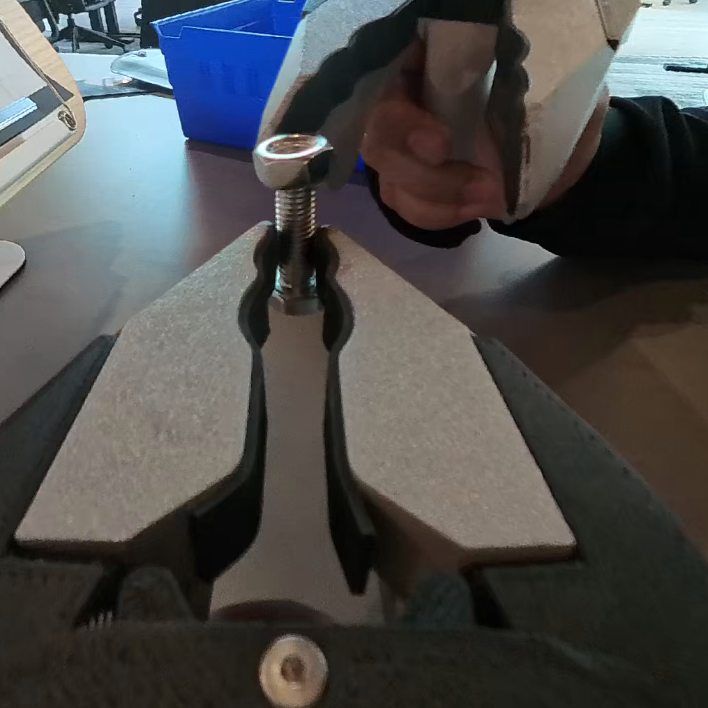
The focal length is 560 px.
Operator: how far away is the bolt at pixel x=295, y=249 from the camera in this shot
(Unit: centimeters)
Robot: Close to 13.3 cm.
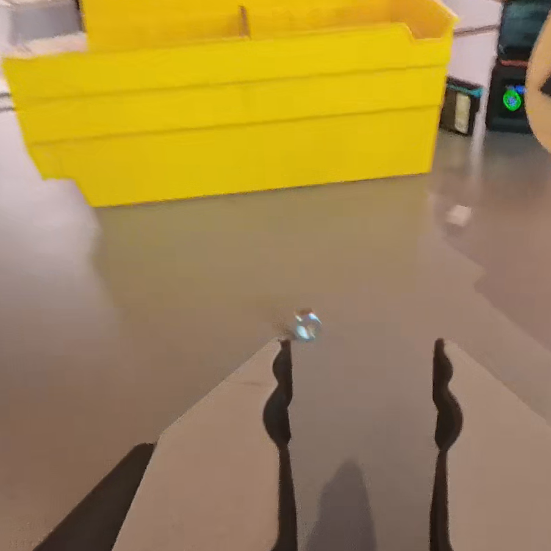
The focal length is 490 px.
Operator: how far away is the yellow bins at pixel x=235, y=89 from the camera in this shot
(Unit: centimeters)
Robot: Close to 36.7 cm.
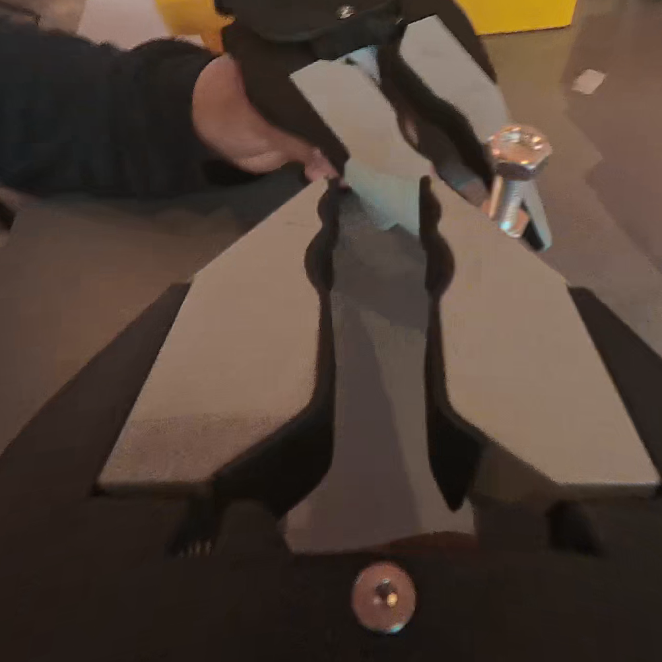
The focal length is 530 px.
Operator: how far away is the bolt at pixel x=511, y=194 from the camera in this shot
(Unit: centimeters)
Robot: Close to 15.6 cm.
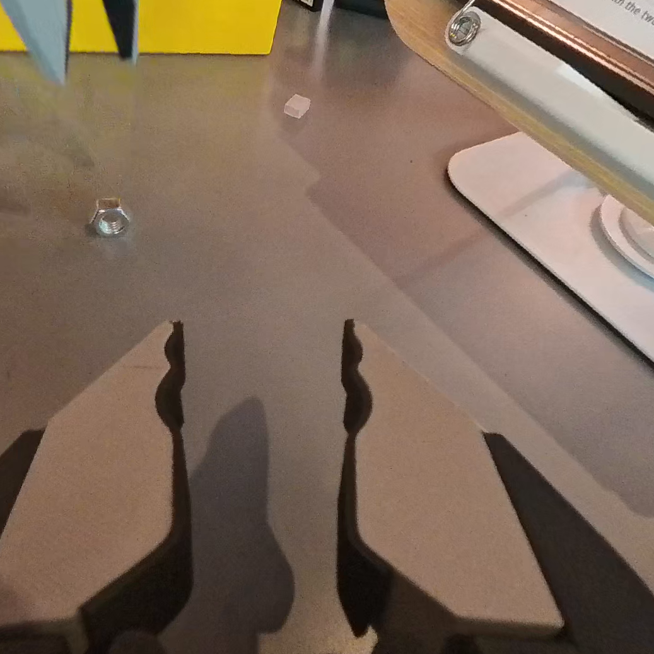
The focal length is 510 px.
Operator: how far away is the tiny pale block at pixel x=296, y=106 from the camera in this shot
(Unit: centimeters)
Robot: Close to 32.5 cm.
